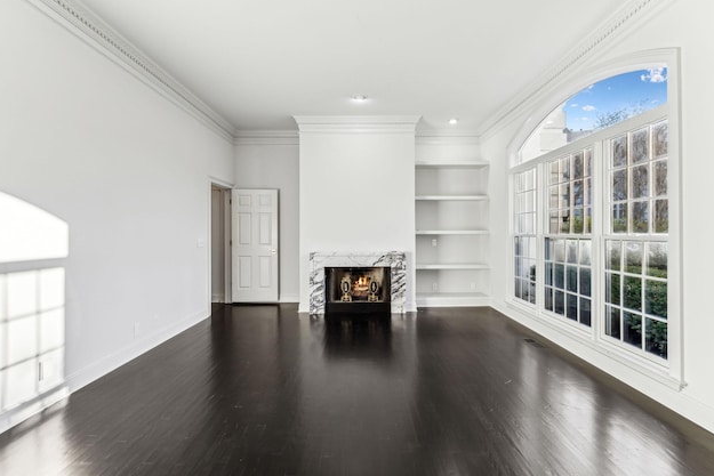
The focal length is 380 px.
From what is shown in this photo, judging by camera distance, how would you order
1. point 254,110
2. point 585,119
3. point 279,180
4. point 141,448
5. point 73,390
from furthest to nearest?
point 279,180, point 254,110, point 585,119, point 73,390, point 141,448

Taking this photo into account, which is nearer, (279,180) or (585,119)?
(585,119)

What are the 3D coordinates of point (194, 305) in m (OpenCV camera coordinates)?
(-2.27, 0.95, 5.28)

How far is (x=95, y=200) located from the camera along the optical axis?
3280mm

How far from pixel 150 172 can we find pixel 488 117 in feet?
16.1

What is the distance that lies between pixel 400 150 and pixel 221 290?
4120mm

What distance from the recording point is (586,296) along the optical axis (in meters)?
3.85

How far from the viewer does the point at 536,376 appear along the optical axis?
132 inches

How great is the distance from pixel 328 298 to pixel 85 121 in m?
3.97

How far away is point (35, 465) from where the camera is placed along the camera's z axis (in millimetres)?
2080

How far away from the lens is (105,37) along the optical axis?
133 inches

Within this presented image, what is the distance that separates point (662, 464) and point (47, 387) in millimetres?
4040

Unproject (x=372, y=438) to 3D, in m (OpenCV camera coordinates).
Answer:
(0.10, 1.25, 2.35)

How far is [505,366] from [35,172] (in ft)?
13.7

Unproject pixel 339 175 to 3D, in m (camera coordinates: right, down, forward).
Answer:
(-0.27, -1.01, 6.02)

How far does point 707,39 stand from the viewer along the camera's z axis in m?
2.42

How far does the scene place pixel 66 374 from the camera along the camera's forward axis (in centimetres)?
298

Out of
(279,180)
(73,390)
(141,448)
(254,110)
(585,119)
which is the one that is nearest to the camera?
(141,448)

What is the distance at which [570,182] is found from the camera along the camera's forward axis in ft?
13.6

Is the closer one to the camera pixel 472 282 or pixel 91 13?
pixel 91 13

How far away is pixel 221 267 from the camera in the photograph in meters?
6.94

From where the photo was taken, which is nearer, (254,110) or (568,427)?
(568,427)

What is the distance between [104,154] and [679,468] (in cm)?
471
